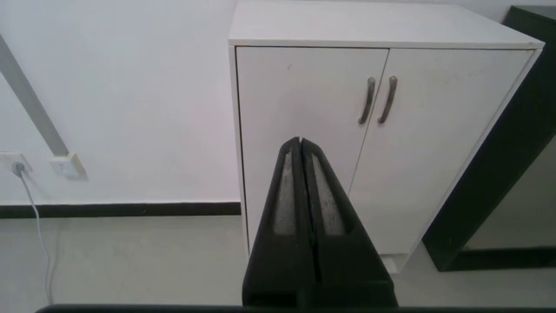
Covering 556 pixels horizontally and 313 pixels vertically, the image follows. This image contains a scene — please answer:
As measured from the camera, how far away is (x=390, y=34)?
0.432m

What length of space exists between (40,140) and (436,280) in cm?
129.9

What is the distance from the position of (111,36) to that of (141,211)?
2.037ft

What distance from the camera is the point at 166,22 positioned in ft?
2.045

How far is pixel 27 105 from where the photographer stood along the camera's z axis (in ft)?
2.366

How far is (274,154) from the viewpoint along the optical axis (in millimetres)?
538

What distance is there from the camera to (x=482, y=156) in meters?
0.718

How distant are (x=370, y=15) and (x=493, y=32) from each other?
202 millimetres

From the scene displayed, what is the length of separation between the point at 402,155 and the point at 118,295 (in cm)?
89.4

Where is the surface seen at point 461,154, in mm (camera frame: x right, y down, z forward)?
(383, -12, 581)

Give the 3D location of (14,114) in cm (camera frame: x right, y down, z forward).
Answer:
(-70.6, -12.3, 75.7)

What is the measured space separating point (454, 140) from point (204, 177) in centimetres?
71.6

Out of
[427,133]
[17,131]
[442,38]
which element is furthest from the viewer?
[17,131]

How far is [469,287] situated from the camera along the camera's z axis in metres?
0.910

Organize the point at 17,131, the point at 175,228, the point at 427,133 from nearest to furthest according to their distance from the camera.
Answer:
1. the point at 427,133
2. the point at 17,131
3. the point at 175,228

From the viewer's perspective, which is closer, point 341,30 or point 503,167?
point 341,30

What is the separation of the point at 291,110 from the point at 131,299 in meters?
0.752

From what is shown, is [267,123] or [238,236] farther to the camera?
[238,236]

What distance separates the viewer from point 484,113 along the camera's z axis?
517mm

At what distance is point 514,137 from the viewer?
0.627 meters

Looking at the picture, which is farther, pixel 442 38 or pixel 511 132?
pixel 511 132

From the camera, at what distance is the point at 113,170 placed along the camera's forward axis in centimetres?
90.4

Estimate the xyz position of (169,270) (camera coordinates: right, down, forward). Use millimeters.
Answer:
(-345, 358, 911)
